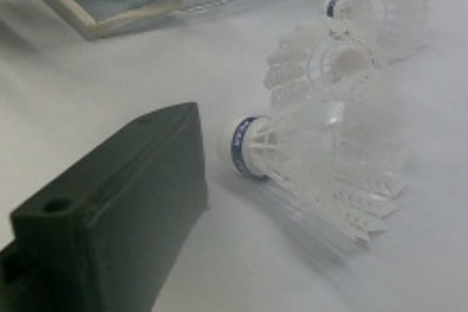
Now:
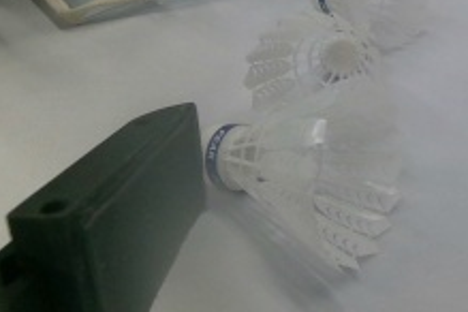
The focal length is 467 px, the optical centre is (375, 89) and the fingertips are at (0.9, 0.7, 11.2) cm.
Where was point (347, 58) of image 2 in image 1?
[356, 65]
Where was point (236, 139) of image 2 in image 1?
[259, 129]
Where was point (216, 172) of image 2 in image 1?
[241, 157]
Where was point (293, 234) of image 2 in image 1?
[310, 213]
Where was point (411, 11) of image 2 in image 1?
[413, 26]
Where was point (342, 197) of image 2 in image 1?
[353, 183]
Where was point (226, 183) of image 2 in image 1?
[249, 167]
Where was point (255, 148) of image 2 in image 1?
[277, 136]
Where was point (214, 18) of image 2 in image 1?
[230, 32]
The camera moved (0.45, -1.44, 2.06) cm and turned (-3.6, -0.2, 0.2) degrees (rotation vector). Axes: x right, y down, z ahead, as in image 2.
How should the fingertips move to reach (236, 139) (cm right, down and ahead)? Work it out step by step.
Same point in image 1: (259, 129)
Lens distortion: small
Corrected for the turn = (259, 129) rotated by (3.6, 0.2, -0.2) degrees = (261, 100)
Shift in y = 100 - 139 = -39 px
Pixels from centre = 100 - 89 = 11 px
Depth = (focal length * move down - pixels from centre * move ahead) / shift = (467 * (-1.44) - 11 * 2.06) / (-39) = (-672.48 - 22.66) / (-39) = -695.14 / (-39) = 17.8 cm
Right of the camera = (x - centre x) * depth / focal length = (236 - 375) * 17.8 / 467 = -5.3 cm
Down from the camera = (y - centre y) * depth / focal length = (139 - 89) * 17.8 / 467 = 1.9 cm
Offset = (right, down, depth) - fingertips = (-5.3, 1.9, 17.8) - (0.9, 0.7, 11.2) = (-6.2, 1.2, 6.6) cm
If I closed now, would that point be between the fingertips? no
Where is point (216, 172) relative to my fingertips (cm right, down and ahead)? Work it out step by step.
Same point in image 1: (241, 157)
Lens distortion: small
Corrected for the turn = (241, 157) rotated by (3.6, 0.2, -0.2) degrees = (244, 128)
Shift in y = 128 - 172 = -44 px
Pixels from centre = 128 - 89 = 39 px
Depth = (focal length * move down - pixels from centre * move ahead) / shift = (467 * (-1.44) - 39 * 2.06) / (-44) = (-672.48 - 80.34) / (-44) = -752.82 / (-44) = 17.1 cm
Right of the camera = (x - centre x) * depth / focal length = (216 - 375) * 17.1 / 467 = -5.8 cm
Down from the camera = (y - centre y) * depth / focal length = (172 - 89) * 17.1 / 467 = 3.0 cm
Offset = (right, down, depth) - fingertips = (-5.8, 3.0, 17.1) - (0.9, 0.7, 11.2) = (-6.7, 2.3, 5.9) cm
If I closed now, would that point be between the fingertips? no
